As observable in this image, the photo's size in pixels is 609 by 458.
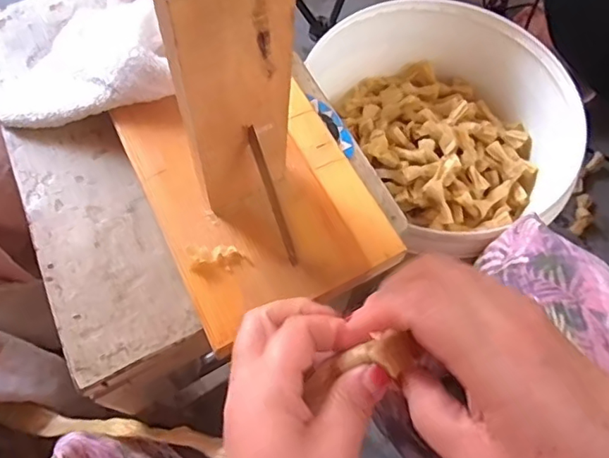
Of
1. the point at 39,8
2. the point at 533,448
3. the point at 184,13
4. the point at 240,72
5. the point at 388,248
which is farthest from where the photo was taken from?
the point at 39,8

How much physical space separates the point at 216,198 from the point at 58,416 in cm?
31.0

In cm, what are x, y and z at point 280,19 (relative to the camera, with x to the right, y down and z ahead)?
(-1.1, -9.4, 23.9)

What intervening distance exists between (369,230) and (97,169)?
0.211 metres

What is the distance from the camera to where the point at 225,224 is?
1.205 ft

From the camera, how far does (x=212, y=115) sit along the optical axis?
27.2 centimetres

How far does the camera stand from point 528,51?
0.609 metres

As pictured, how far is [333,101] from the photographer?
2.359ft

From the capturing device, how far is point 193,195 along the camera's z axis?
14.81 inches

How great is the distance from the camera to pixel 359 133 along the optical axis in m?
0.660

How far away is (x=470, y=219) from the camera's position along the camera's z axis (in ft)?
2.030

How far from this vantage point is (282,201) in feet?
1.218

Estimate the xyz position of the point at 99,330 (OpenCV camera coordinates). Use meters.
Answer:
(-0.137, 0.067, 0.361)

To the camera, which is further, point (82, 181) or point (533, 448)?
point (82, 181)

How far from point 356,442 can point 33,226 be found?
275mm

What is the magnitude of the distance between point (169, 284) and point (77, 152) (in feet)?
0.440

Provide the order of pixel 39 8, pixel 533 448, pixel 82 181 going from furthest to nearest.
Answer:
pixel 39 8
pixel 82 181
pixel 533 448

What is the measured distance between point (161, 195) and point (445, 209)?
32.7 centimetres

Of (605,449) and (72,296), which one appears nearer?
(605,449)

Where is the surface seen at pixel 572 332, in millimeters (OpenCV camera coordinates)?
(172, 66, 374)

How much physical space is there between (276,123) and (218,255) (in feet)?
0.319

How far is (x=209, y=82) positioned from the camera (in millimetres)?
248

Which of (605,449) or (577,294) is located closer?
(605,449)
